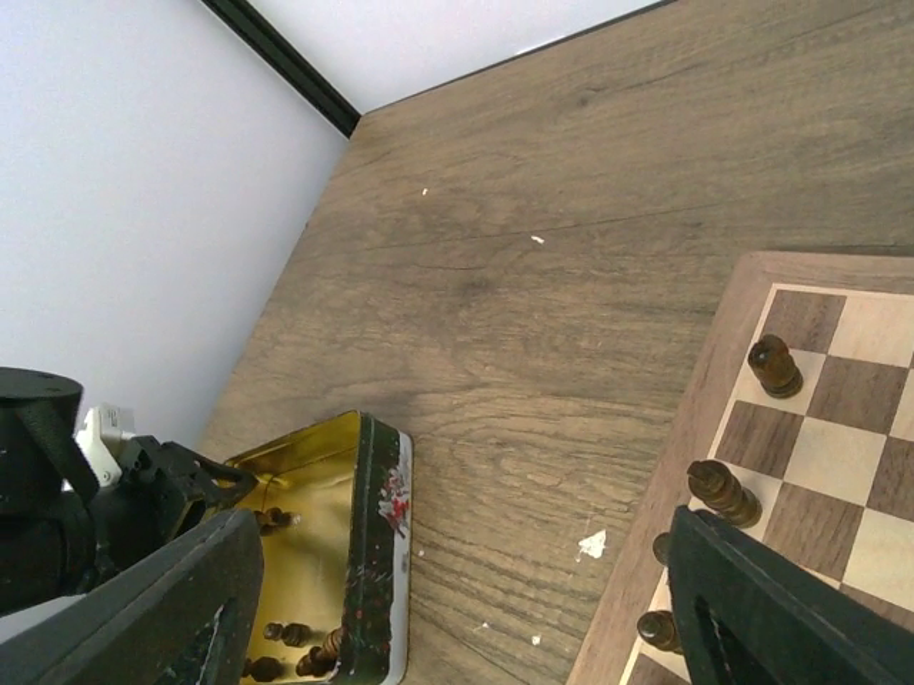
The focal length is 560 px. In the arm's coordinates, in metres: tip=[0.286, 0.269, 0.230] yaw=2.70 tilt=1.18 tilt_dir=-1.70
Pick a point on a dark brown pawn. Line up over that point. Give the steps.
Dark brown pawn: pixel (773, 364)
Going straight down, the gripper lands at: (768, 669)
Gap right in the image ≈ 0.047 m
Gap up in the image ≈ 0.103 m
Image right, in the arm's axes = (cos(yaw), sin(yaw)) = (cos(2.70), sin(2.70)) = (-0.904, 0.427)
Image up, in the arm's axes = (-sin(yaw), cos(yaw)) = (-0.427, -0.904)
Move = gap right * image right + gap up * image up = 0.047 * (-0.904, 0.427) + 0.103 * (-0.427, -0.904) = (-0.086, -0.073) m
New position = tip + move = (0.286, 0.269) + (-0.086, -0.073) = (0.200, 0.196) m
Distance to move = sqrt((-0.086)^2 + (-0.073)^2) = 0.113 m
Lined up before the move (within 0.02 m)? 0.113 >= 0.02, so no
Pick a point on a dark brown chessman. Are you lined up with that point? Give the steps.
Dark brown chessman: pixel (654, 624)
Going straight down, the gripper lands at: (768, 669)
Gap right in the image ≈ -0.022 m
Gap up in the image ≈ 0.011 m
Image right, in the arm's axes = (cos(yaw), sin(yaw)) = (cos(2.70), sin(2.70)) = (-0.904, 0.427)
Image up, in the arm's axes = (-sin(yaw), cos(yaw)) = (-0.427, -0.904)
Move = gap right * image right + gap up * image up = -0.022 * (-0.904, 0.427) + 0.011 * (-0.427, -0.904) = (0.015, -0.019) m
New position = tip + move = (0.286, 0.269) + (0.015, -0.019) = (0.301, 0.250) m
Distance to move = sqrt(0.015^2 + (-0.019)^2) = 0.024 m
Lined up (within 0.02 m)? 0.024 >= 0.02, so no
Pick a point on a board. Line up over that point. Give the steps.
Board: pixel (823, 455)
Going straight down, the gripper lands at: (768, 669)
Gap right in the image ≈ 0.051 m
Gap up in the image ≈ 0.073 m
Image right, in the arm's axes = (cos(yaw), sin(yaw)) = (cos(2.70), sin(2.70)) = (-0.904, 0.427)
Image up, in the arm's axes = (-sin(yaw), cos(yaw)) = (-0.427, -0.904)
Move = gap right * image right + gap up * image up = 0.051 * (-0.904, 0.427) + 0.073 * (-0.427, -0.904) = (-0.077, -0.044) m
New position = tip + move = (0.286, 0.269) + (-0.077, -0.044) = (0.209, 0.225) m
Distance to move = sqrt((-0.077)^2 + (-0.044)^2) = 0.089 m
Lined up before the move (within 0.02 m)? 0.089 >= 0.02, so no
